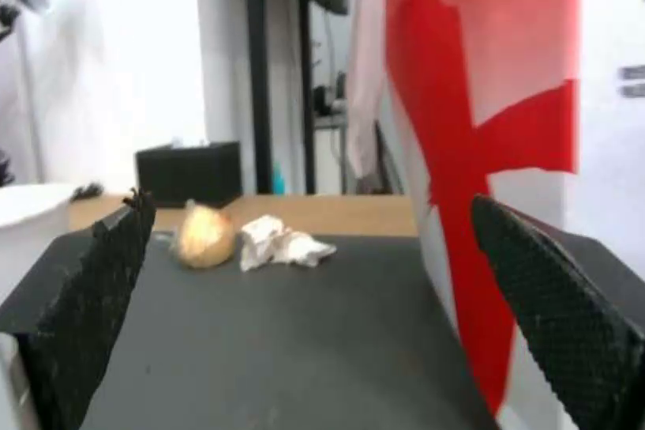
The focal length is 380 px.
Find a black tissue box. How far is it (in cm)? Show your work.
Location: (204, 175)
Edges: (138, 179), (240, 174)
Size in pixels = sqrt((240 - 138)^2 + (179 - 174)^2) = 102 px
Real size ≈ 22.1 cm
Depth = focal length * real size / size in pixels = 380 * 22.1 / 102 = 82.3 cm
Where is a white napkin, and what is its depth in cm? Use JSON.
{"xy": [269, 242], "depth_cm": 48.7}
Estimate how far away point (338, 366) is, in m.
0.317
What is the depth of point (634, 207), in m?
0.171
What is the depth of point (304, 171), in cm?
159.2
